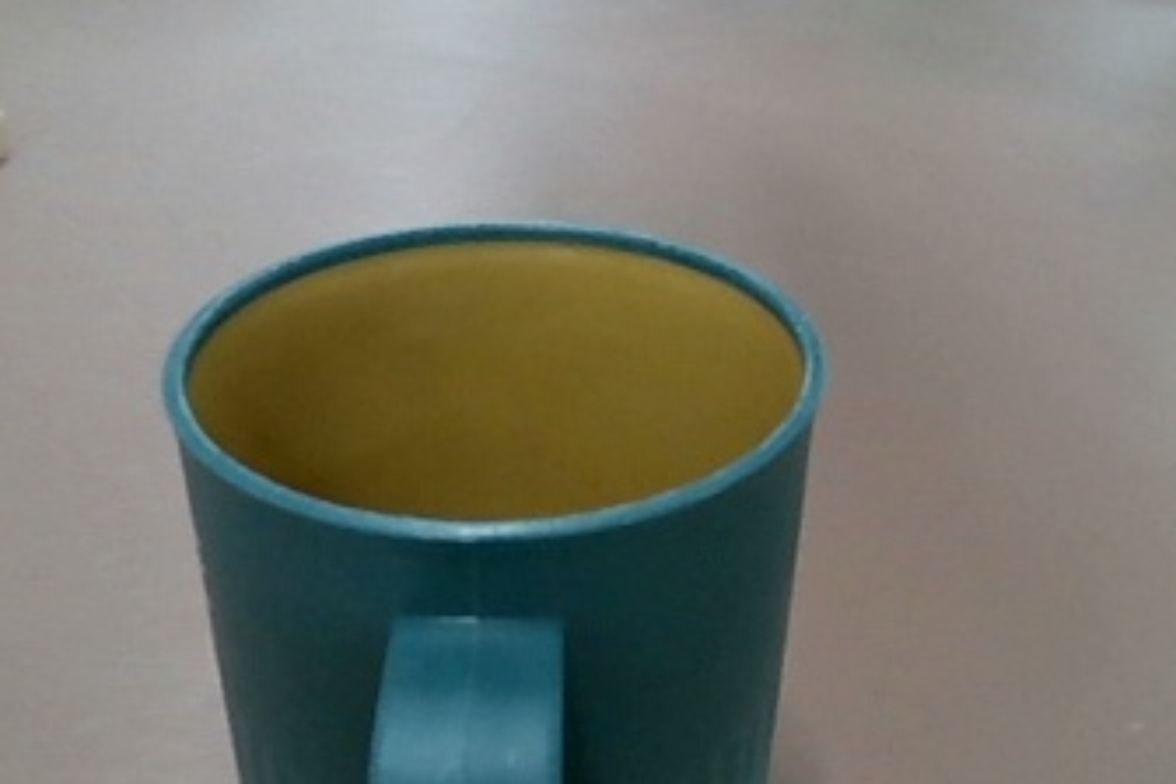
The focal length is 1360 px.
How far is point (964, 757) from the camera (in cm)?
26.1
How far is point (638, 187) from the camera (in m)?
0.564
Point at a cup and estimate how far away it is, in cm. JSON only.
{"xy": [498, 456], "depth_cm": 18.9}
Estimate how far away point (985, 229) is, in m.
0.571
